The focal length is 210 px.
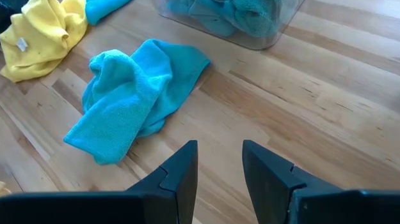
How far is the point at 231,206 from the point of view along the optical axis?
232mm

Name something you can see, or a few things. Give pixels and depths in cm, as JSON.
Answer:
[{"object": "crumpled teal towel", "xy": [133, 99], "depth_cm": 26.1}]

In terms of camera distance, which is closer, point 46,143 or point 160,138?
point 160,138

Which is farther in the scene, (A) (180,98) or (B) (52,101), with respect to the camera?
(B) (52,101)

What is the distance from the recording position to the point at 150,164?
0.908 feet

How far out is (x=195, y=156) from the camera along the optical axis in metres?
0.091

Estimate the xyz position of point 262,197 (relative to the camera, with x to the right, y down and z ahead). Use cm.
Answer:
(2.4, 3.3, 8.0)

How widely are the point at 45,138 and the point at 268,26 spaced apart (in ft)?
1.243

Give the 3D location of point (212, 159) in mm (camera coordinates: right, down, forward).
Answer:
(15, 59, 257)

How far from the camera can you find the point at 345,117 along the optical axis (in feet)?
0.767

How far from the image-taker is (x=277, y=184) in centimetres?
6.7

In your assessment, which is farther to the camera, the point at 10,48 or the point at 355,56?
the point at 10,48

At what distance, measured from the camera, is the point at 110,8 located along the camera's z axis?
1.335 feet

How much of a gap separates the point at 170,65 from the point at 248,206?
21.1 cm

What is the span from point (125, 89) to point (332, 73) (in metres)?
0.266

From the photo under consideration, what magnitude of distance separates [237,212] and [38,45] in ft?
1.466

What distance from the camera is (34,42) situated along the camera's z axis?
0.391 meters

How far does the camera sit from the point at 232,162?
24.9cm
